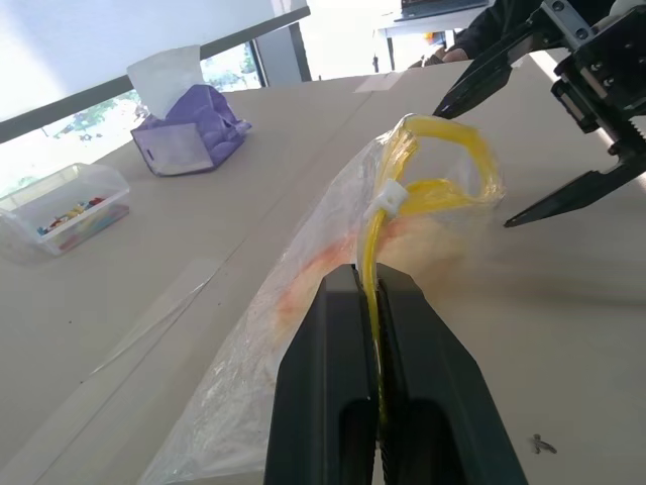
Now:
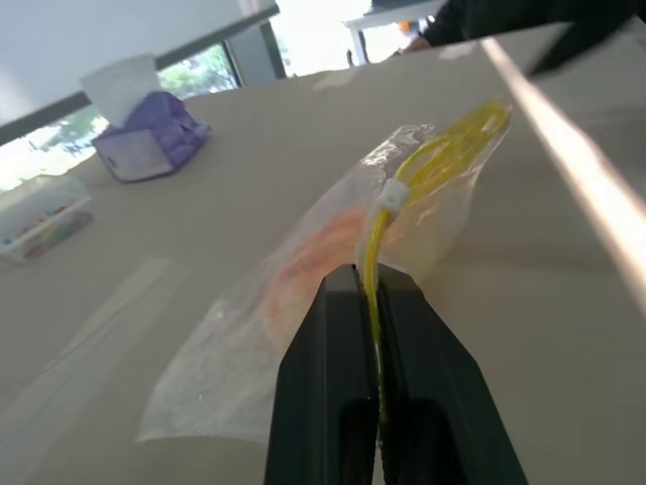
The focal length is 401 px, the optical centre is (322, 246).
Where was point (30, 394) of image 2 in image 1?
[77, 400]
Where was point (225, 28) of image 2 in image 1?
[257, 27]
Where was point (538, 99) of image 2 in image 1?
hidden
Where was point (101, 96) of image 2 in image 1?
[145, 86]
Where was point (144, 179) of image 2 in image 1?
[182, 174]
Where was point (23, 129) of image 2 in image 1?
[56, 116]
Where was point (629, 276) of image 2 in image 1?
out of view
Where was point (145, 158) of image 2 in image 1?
[186, 152]
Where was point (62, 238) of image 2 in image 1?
[97, 231]
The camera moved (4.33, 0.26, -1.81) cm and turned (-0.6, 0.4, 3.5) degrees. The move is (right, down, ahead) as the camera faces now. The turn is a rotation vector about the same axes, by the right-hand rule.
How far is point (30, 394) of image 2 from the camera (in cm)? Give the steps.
Same point in image 1: (77, 400)
Lens distortion: small
With the camera's turn undone = (77, 400) rotated by (0.6, -0.4, -3.5) degrees = (84, 411)
Disparity in x = 84 − 30 = 54 px
Pixels from centre = 84 − 322 = -238 px
Depth = (focal length × move right − pixels from centre × move ahead) / disparity = (401 × 4.33 − (-238) × (-1.81)) / 54 = (1736.33 − 430.78) / 54 = 1305.55 / 54 = 24.2 cm
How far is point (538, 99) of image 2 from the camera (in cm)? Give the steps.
Same point in image 1: hidden, so can't triangulate
Depth by eye ≈ 36.6 cm
